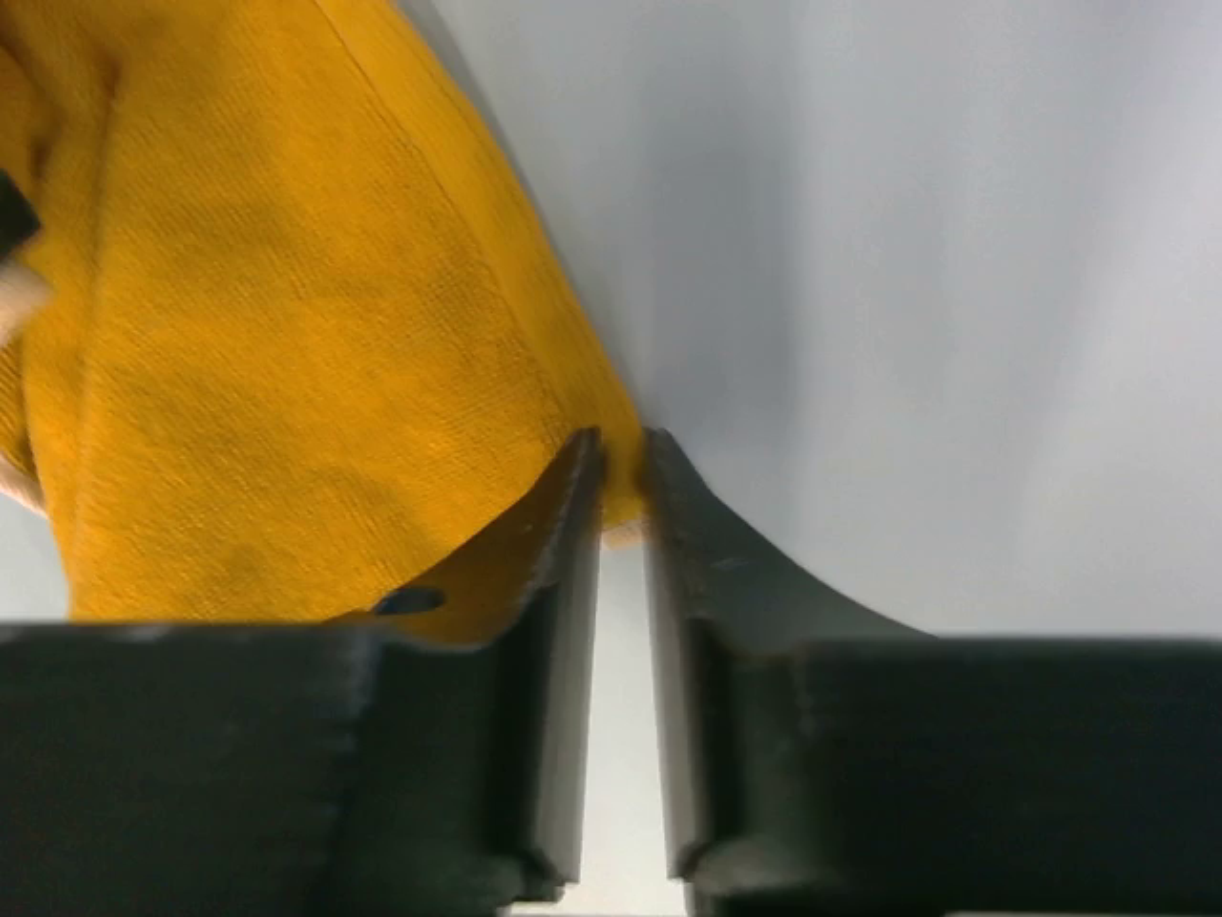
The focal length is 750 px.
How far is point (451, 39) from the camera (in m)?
0.14
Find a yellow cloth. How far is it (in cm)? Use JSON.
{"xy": [312, 352], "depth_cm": 15.8}
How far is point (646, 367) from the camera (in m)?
0.15
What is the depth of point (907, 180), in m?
0.13
